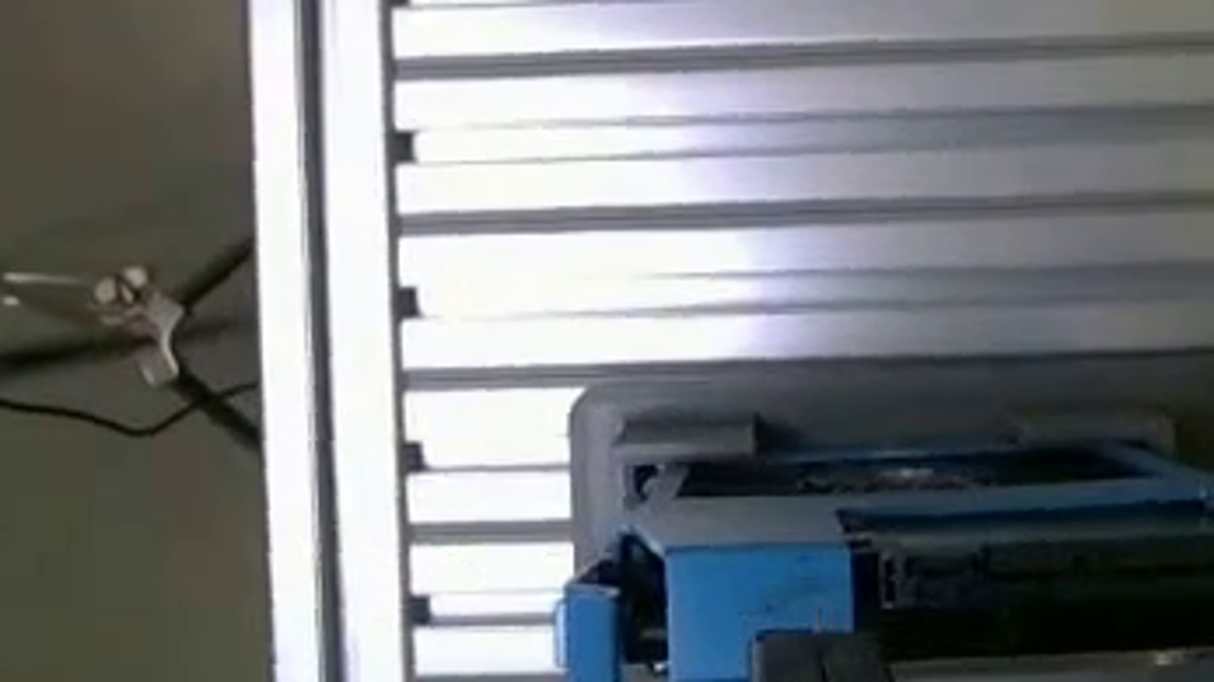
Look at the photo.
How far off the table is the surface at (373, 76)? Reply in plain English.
It's 0.000 metres up.
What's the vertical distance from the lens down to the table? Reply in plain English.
It's 0.353 metres up.
